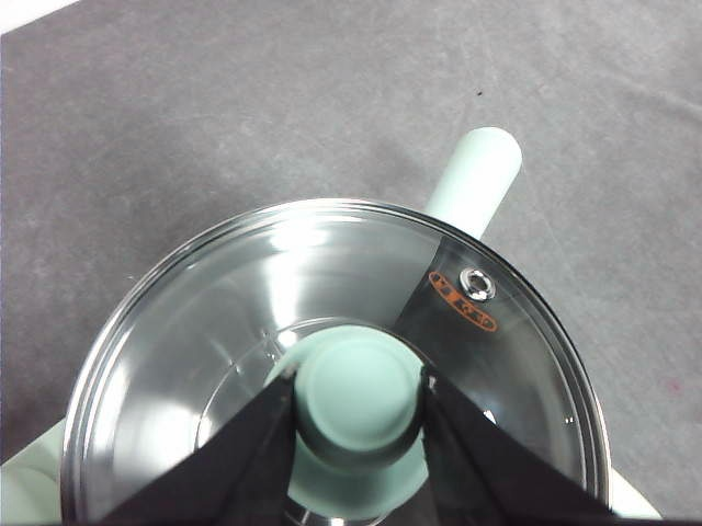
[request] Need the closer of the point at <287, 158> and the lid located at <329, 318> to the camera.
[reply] The lid located at <329, 318>
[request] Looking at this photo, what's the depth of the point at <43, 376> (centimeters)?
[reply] Approximately 28.4cm
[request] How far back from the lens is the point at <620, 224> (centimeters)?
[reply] Approximately 37.0cm
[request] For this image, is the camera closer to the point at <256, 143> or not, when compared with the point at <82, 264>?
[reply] No
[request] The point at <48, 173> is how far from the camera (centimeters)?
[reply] Approximately 34.2cm
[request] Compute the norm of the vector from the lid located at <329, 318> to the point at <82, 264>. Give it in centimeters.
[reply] Approximately 21.0cm
